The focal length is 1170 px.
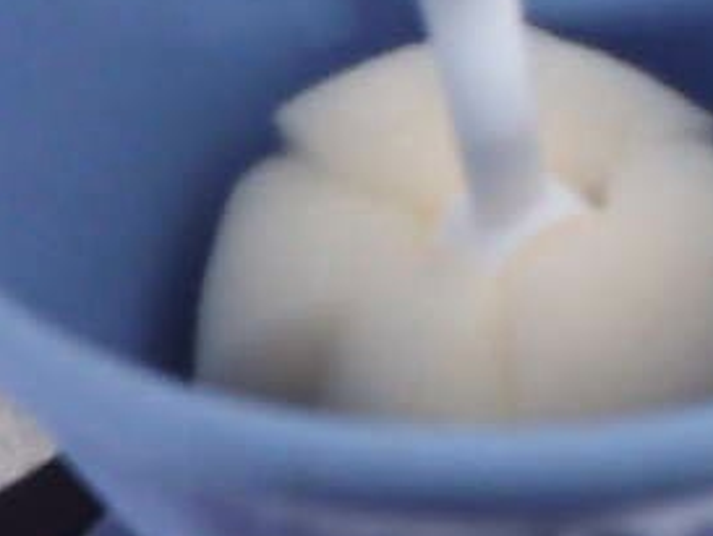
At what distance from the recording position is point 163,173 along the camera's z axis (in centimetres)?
10.7

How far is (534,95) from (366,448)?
2.34 inches

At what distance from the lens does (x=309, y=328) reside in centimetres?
10.1

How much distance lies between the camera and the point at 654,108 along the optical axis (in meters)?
0.108

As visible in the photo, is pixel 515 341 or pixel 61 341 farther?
pixel 515 341

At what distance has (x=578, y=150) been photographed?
0.349 feet

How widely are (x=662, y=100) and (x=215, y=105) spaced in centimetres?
4.2

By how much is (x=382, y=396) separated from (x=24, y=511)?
0.026 m

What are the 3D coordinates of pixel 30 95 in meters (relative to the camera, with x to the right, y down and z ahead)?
(-0.023, -0.013, 0.090)

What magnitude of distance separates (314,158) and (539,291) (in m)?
0.026

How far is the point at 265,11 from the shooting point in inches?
4.39

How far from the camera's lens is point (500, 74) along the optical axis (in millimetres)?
95

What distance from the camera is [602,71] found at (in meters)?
0.111

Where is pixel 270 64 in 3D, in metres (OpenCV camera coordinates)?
(-0.008, -0.020, 0.115)

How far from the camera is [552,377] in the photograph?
9.4cm

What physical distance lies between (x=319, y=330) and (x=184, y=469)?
42 mm

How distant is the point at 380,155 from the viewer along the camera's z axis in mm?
107

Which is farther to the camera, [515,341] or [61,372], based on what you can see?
[515,341]

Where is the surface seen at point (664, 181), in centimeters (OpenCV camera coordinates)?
(2.7, -0.8, 10.3)

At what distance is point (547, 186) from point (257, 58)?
1.21 inches

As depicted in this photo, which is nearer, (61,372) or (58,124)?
(61,372)
